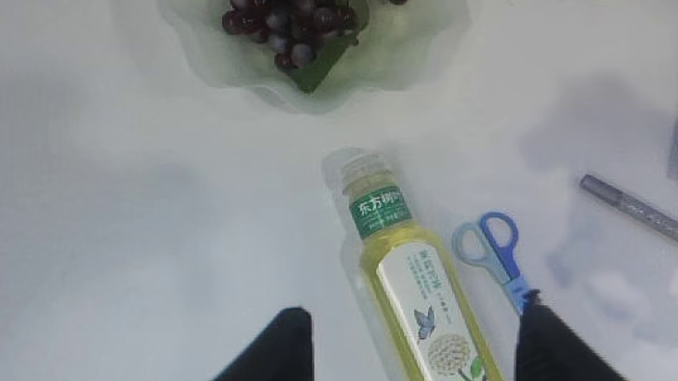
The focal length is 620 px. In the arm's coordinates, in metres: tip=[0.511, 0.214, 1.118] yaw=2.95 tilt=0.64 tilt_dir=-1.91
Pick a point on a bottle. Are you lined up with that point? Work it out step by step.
Bottle: pixel (405, 264)
Going straight down, the gripper lands at: (355, 355)
Gap right in the picture ≈ 0.031 m
Gap up in the picture ≈ 0.060 m
Picture right, in the arm's axes = (cos(yaw), sin(yaw)) = (cos(2.95), sin(2.95)) = (-0.982, 0.190)
Picture up, in the arm's axes = (-sin(yaw), cos(yaw)) = (-0.190, -0.982)
Move = gap right × picture right + gap up × picture up = 0.031 × (-0.982, 0.190) + 0.060 × (-0.190, -0.982) = (-0.042, -0.053) m
Target = tip + move = (0.511, 0.214) + (-0.042, -0.053) = (0.469, 0.161) m
Length of the move = √((-0.042)² + (-0.053)²) = 0.068 m
Lined up (within 0.02 m)? 0.068 ≥ 0.02, so no
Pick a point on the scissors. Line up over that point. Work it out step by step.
Scissors: pixel (498, 257)
Going straight down, the gripper lands at: (355, 355)
Gap right in the picture ≈ 0.110 m
Gap up in the picture ≈ 0.074 m
Picture right, in the arm's axes = (cos(yaw), sin(yaw)) = (cos(2.95), sin(2.95)) = (-0.982, 0.190)
Picture up, in the arm's axes = (-sin(yaw), cos(yaw)) = (-0.190, -0.982)
Move = gap right × picture right + gap up × picture up = 0.110 × (-0.982, 0.190) + 0.074 × (-0.190, -0.982) = (-0.122, -0.052) m
Target = tip + move = (0.511, 0.214) + (-0.122, -0.052) = (0.389, 0.162) m
Length of the move = √((-0.122)² + (-0.052)²) = 0.133 m
Lined up before the move (within 0.02 m)? 0.133 ≥ 0.02, so no
